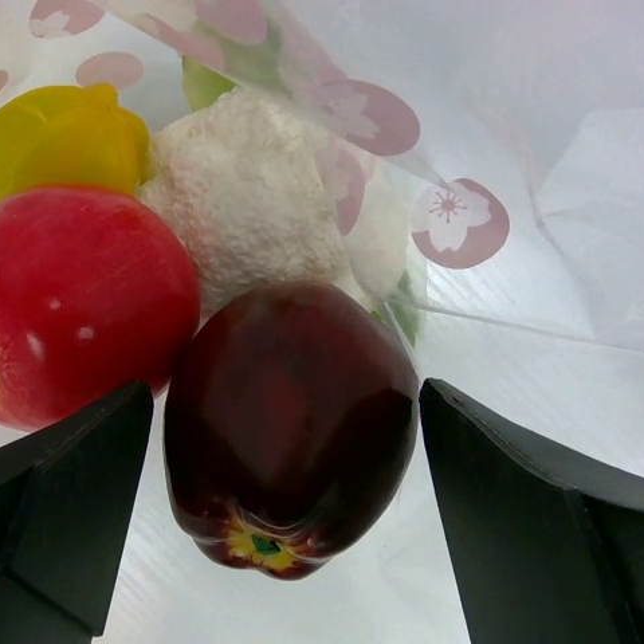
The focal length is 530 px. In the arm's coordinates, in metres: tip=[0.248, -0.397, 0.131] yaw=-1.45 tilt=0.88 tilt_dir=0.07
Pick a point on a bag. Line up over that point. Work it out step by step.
Bag: at (534, 133)
Where the gripper would land: (283, 390)
Error right in the image ≈ 0.132 m
Error up in the image ≈ 0.115 m
Image right, in the arm's axes = (cos(yaw), sin(yaw)) = (cos(-1.45), sin(-1.45)) = (0.121, -0.993)
Image up, in the arm's axes = (-sin(yaw), cos(yaw)) = (0.993, 0.121)
Move = error right × image right + error up × image up = 0.132 × (0.121, -0.993) + 0.115 × (0.993, 0.121) = (0.130, -0.117) m
New position = tip + move = (0.248, -0.397) + (0.130, -0.117) = (0.378, -0.514) m
Length of the move = √(0.130² + (-0.117)²) = 0.175 m
Lined up to begin with (within 0.02 m)? 0.175 ≥ 0.02, so no
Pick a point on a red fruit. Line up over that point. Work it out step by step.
Red fruit: at (69, 285)
Where the gripper would land: (283, 390)
Error right in the image ≈ -0.055 m
Error up in the image ≈ 0.029 m
Image right, in the arm's axes = (cos(yaw), sin(yaw)) = (cos(-1.45), sin(-1.45)) = (0.121, -0.993)
Image up, in the arm's axes = (-sin(yaw), cos(yaw)) = (0.993, 0.121)
Move = error right × image right + error up × image up = -0.055 × (0.121, -0.993) + 0.029 × (0.993, 0.121) = (0.022, 0.058) m
New position = tip + move = (0.248, -0.397) + (0.022, 0.058) = (0.270, -0.339) m
Length of the move = √(0.022² + 0.058²) = 0.062 m
Lined up to begin with (within 0.02 m)? 0.062 ≥ 0.02, so no
